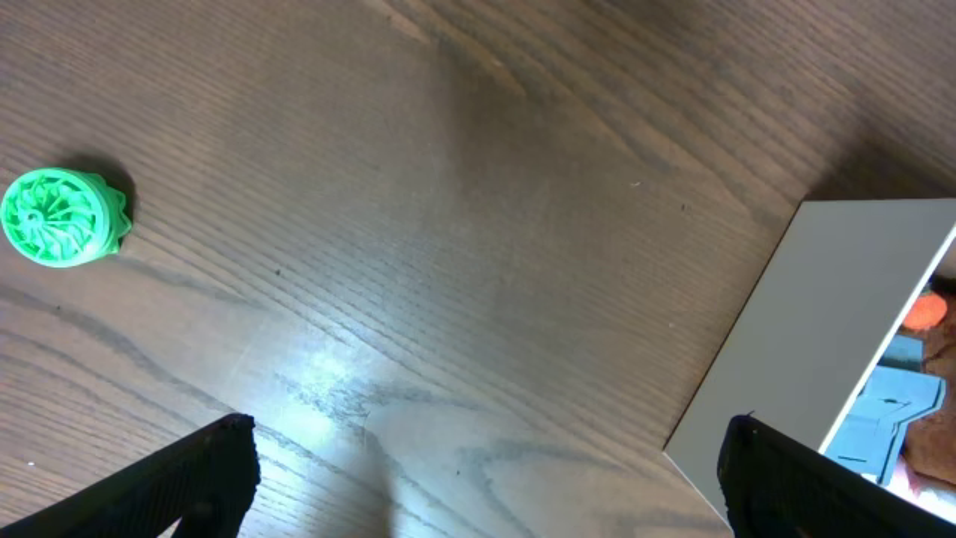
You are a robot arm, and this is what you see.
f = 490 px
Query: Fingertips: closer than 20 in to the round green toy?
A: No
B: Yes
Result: B
